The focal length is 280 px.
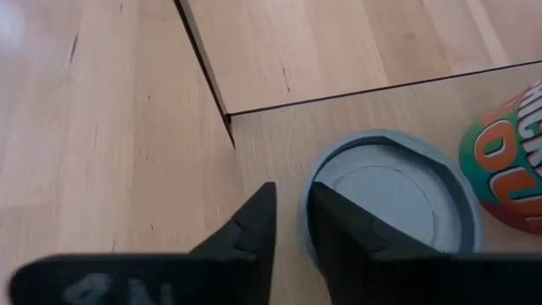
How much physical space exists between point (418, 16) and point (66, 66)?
276 mm

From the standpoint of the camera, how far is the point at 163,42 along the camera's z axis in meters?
0.217

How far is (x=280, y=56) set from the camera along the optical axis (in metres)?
0.208

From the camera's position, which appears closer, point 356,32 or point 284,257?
point 284,257

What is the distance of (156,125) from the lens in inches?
7.48

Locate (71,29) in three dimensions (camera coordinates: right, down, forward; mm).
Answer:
(-162, -99, 223)

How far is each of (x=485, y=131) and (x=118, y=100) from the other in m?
0.219

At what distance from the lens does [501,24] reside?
0.211 metres

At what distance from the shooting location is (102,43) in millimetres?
218

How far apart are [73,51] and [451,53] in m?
0.287

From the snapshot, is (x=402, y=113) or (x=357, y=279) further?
(x=402, y=113)

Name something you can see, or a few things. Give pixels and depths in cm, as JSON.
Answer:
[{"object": "shelf", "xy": [270, 144], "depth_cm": 13.3}]

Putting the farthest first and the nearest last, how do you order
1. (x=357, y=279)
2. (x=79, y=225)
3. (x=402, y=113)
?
(x=79, y=225) → (x=402, y=113) → (x=357, y=279)

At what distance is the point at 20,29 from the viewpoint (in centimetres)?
22.4

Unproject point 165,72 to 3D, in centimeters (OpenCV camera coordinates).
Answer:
(-7.8, -6.0, 20.7)

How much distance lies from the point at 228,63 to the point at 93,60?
10.5 centimetres

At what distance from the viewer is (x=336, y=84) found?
19.4 cm

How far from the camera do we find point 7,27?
0.226 metres
